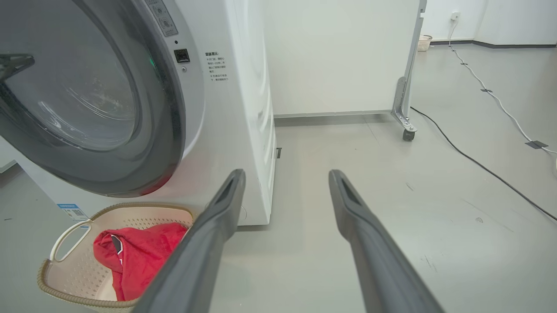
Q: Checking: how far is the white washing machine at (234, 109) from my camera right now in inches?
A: 14.7 inches
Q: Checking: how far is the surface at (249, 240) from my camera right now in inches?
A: 22.2 inches
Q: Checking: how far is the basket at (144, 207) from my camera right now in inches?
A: 20.4 inches
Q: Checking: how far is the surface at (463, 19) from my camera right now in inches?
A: 87.4 inches
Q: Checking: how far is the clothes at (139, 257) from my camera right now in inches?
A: 15.6 inches
